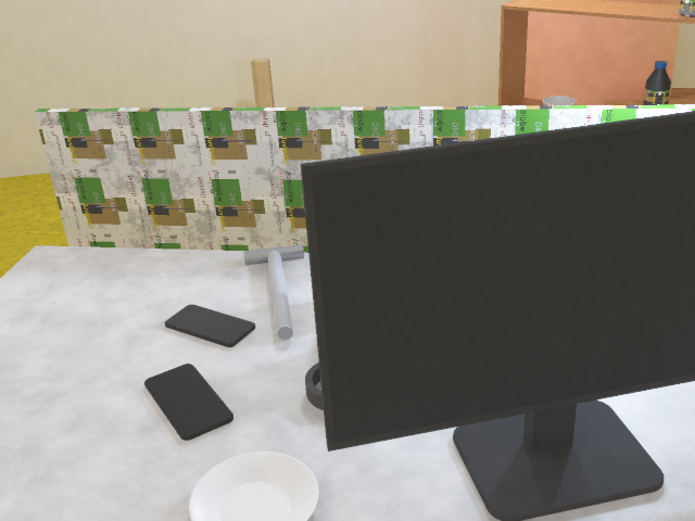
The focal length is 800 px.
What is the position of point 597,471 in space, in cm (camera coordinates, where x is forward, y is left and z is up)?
(96.1, -30.1, -25.4)

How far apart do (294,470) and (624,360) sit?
418 millimetres

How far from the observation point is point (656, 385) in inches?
38.27

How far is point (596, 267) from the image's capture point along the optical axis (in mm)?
870

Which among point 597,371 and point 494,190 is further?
point 597,371

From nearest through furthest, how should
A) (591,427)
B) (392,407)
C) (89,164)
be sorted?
(392,407) → (591,427) → (89,164)

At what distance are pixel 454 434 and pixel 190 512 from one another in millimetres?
344

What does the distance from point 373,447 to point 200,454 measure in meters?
0.226

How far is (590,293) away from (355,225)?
0.945 ft

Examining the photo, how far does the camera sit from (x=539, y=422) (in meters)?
0.972

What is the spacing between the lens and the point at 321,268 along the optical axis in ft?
2.619

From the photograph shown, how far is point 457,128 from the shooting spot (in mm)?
1492

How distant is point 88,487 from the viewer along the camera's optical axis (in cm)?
100.2

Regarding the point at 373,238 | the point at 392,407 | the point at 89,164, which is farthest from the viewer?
the point at 89,164

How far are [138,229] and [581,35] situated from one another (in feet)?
5.145

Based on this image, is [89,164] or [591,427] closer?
[591,427]

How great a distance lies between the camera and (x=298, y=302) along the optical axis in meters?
1.364

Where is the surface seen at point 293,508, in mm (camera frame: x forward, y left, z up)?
(944, 63, -293)

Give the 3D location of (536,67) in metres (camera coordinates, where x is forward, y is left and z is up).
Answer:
(2.589, -0.613, 0.624)

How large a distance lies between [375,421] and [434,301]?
0.163 metres

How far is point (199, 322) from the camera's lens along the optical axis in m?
1.310

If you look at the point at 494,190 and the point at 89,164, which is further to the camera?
the point at 89,164

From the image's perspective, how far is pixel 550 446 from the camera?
99.5 centimetres
